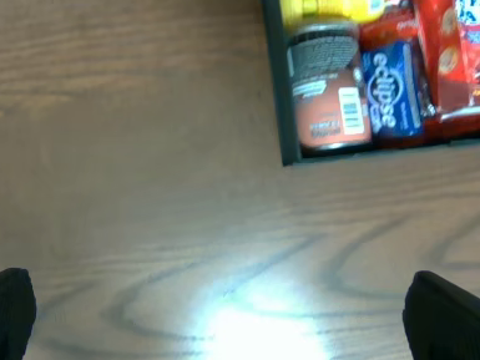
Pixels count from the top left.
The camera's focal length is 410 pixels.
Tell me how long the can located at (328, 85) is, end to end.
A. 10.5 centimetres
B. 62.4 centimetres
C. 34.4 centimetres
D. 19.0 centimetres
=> A
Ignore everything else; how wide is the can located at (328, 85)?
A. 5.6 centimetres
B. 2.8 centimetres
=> A
